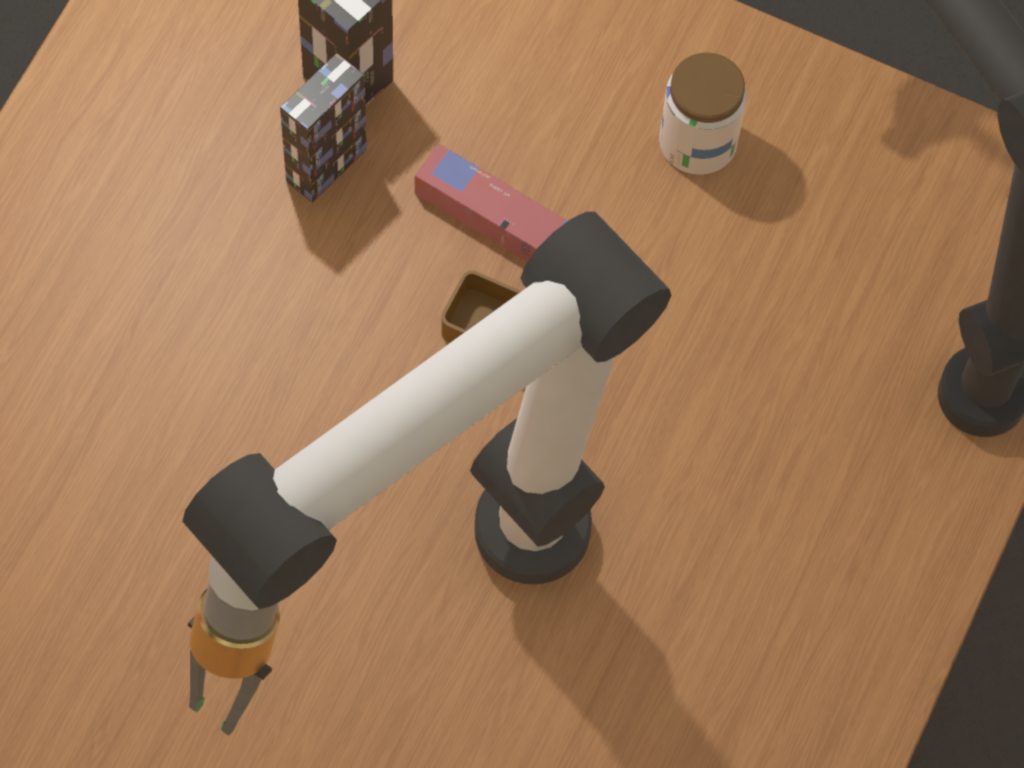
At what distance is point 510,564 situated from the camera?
10.306 feet

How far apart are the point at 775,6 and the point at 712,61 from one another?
102.0 cm

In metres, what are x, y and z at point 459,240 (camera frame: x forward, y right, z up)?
(3.321, -0.055, 0.151)

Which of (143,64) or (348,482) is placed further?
(143,64)

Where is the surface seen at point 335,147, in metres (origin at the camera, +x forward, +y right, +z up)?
(3.279, -0.183, 0.246)

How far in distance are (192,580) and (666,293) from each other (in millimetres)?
690

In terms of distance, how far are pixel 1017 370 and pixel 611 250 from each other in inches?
24.23

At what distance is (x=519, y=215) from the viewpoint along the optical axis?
10.785 ft

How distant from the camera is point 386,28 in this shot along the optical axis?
129.02 inches

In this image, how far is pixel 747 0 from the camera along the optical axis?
4264 millimetres

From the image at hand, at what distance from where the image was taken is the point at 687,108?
3.246 metres

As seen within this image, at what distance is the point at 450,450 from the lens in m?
3.226

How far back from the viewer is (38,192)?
10.924 feet

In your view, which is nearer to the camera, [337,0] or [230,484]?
[230,484]

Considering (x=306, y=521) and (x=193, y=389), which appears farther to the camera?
(x=193, y=389)

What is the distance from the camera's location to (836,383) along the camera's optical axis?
326.8cm

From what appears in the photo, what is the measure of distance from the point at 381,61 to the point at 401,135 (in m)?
0.087
